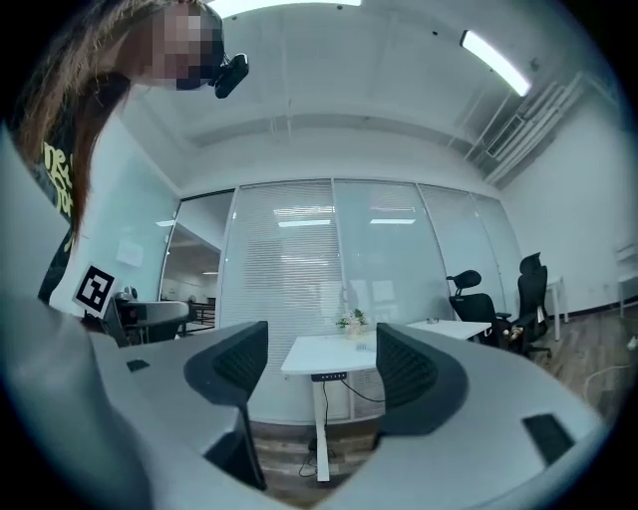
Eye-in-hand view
[request] Tell me how far into the scene point (372, 125) sits, measured from the camera. I need it in m. Tell me briefly.
[reply] Close to 1.91m.
[request] Where along the depth axis is point (227, 162), counting from the camera in m? Tell me briefly.
[reply] Looks like 1.69m.
[request] For this photo, is point (441, 327) or point (277, 121) closer to the camera? Tell me briefly.
[reply] Point (441, 327), I think.
[request] Measure point (277, 121) to point (227, 162), straight line. I need it in m. Tell me briefly.
[reply] Around 0.94m.
[request] Distance of point (456, 256) from the lens in m? Tell me briefly.
[reply] It's 1.31m away.
[request] Between point (359, 271) and point (441, 327), how far is it in m? Tell me briefly.
[reply] Somewhere around 0.76m.
[request] i need the depth for point (359, 271)
I need it in m. Tell me briefly.
[reply] Somewhere near 1.26m.
[request] Need depth of point (235, 263) from the camera. I need it in m. Tell me briefly.
[reply] Looks like 1.26m.
